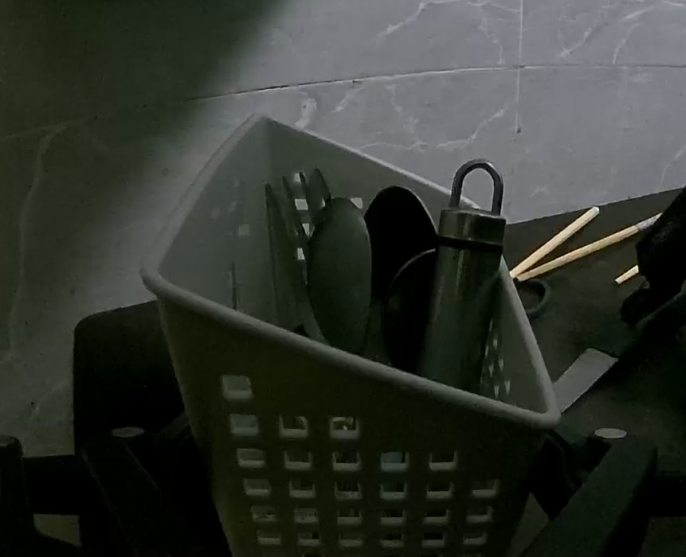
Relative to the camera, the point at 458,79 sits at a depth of 0.445m.
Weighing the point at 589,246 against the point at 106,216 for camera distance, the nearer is the point at 106,216.
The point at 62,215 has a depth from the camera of 0.380m.
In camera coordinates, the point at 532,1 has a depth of 0.434m.
